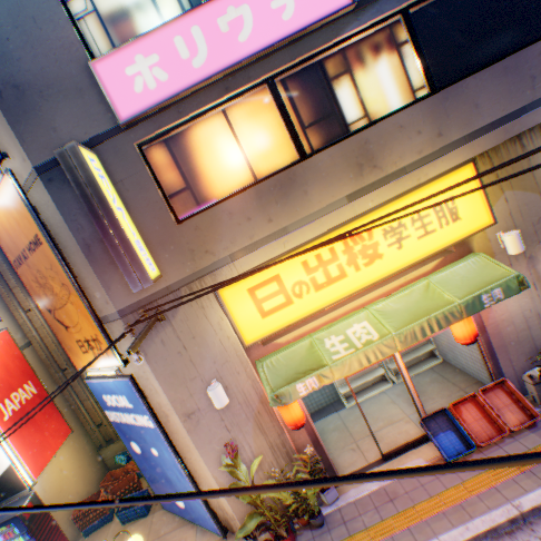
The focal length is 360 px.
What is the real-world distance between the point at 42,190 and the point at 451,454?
9.65 meters

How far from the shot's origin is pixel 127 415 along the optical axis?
320 inches

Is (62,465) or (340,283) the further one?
(62,465)

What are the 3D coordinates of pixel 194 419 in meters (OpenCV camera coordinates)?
(-1.59, 3.08, 7.14)

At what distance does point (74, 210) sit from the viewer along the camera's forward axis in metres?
6.36

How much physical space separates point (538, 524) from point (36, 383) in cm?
1354

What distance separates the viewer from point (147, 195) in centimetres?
651

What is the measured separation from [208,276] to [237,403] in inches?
107

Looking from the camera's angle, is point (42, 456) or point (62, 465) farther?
point (62, 465)

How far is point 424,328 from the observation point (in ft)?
22.2

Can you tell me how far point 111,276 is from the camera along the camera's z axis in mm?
6589

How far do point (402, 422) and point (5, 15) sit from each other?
11.8m

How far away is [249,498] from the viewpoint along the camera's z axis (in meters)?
6.65

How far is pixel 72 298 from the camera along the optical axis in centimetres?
710

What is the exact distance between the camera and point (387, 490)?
24.5 ft

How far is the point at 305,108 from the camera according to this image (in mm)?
7334

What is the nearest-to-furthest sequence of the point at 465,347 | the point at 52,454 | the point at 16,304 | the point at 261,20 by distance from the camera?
the point at 261,20
the point at 465,347
the point at 52,454
the point at 16,304

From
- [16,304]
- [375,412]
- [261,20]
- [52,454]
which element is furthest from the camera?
[16,304]

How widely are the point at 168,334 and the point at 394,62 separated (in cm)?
702

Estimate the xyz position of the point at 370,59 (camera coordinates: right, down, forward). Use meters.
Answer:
(1.93, -4.16, 7.40)

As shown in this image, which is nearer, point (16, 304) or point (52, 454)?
point (52, 454)

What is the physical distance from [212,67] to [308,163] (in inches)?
93.8

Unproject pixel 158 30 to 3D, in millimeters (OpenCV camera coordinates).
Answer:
(-1932, -4080, 6089)
